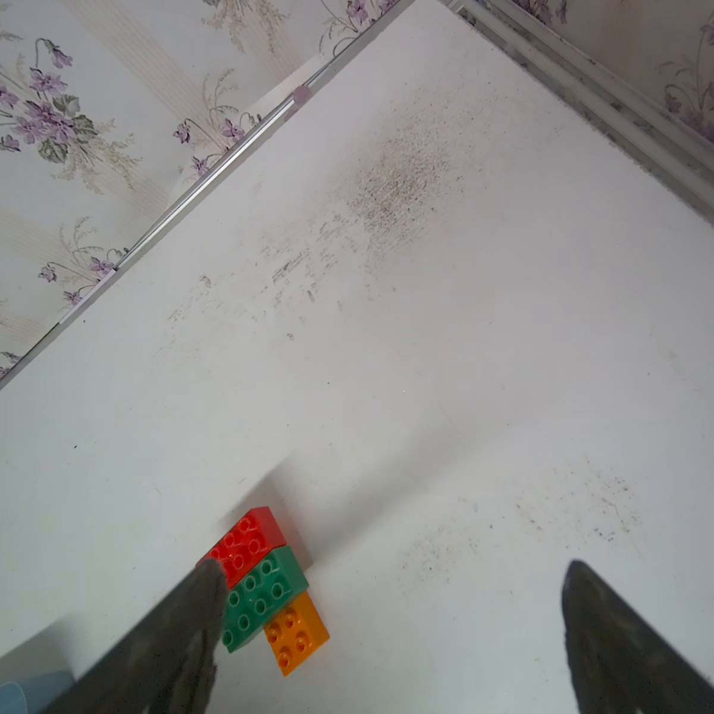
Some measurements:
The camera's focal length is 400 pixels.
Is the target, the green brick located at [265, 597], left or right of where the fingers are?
For the green brick located at [265, 597], it's left.
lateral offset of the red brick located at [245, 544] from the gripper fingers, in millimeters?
It's 101 mm left.
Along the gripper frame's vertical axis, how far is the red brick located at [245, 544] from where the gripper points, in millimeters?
It's 156 mm down.
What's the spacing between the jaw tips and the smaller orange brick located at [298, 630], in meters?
About 0.232 m straight-line.
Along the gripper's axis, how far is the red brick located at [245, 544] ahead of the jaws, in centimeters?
Approximately 13.8 cm.
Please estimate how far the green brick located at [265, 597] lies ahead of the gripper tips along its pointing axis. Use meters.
Still 0.112 m.
